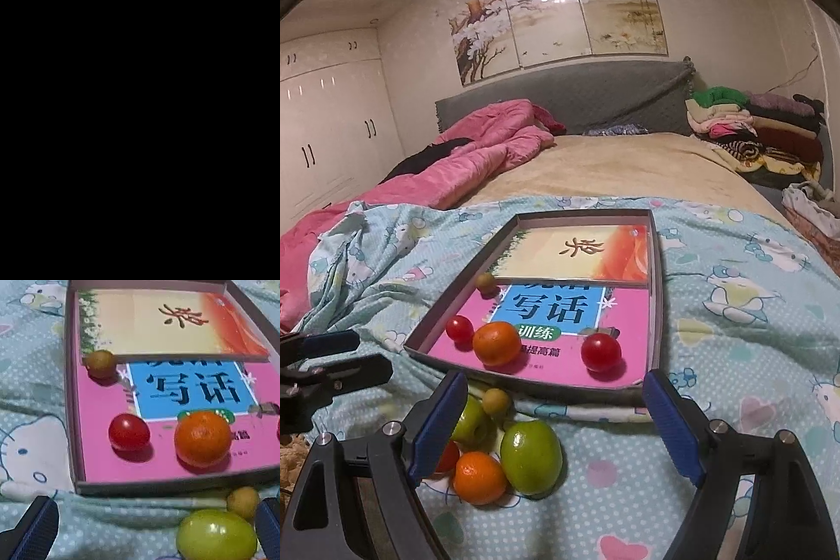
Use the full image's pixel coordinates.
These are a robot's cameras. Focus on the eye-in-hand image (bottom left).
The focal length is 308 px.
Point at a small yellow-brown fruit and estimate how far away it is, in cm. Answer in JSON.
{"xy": [100, 361], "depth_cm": 24.9}
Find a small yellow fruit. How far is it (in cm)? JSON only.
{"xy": [242, 500], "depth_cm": 19.0}
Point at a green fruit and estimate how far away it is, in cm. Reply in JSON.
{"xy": [216, 538], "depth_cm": 16.9}
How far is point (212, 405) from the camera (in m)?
0.266
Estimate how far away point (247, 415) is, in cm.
26.5
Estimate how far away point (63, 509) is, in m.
0.163
